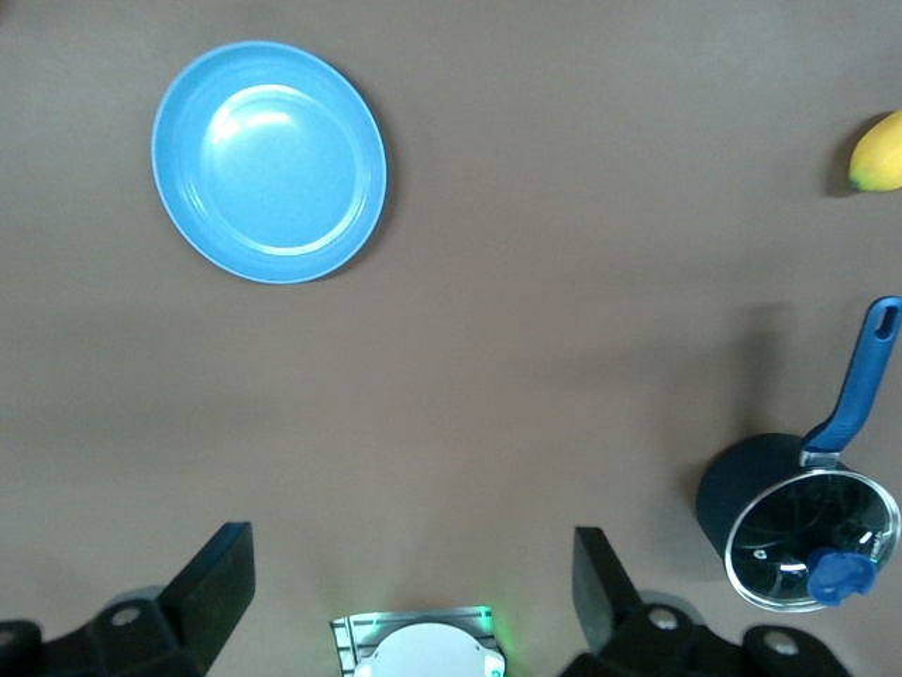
The breadth of the blue plate at pixel (268, 160) is about 0.20 m.
From the camera's viewpoint, the closer of the dark pot at pixel (795, 522) and the yellow fruit at pixel (875, 151) is the yellow fruit.
